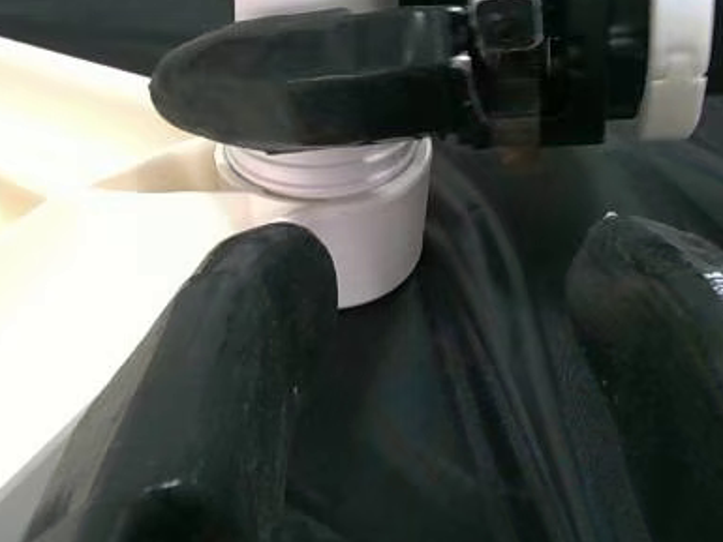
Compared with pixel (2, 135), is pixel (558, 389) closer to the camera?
Yes.
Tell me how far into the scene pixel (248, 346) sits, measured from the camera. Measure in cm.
7 cm.
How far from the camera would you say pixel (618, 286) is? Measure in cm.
8 cm.
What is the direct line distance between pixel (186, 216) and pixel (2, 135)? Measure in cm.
7 cm.
